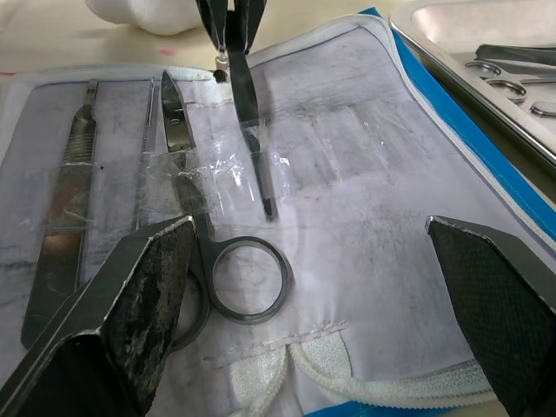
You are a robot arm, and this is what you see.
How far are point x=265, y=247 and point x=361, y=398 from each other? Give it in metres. about 0.05 m
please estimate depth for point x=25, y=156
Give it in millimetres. about 116 mm
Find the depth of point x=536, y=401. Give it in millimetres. about 58 mm
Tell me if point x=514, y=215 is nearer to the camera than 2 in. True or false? false
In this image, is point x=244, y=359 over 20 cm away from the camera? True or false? false
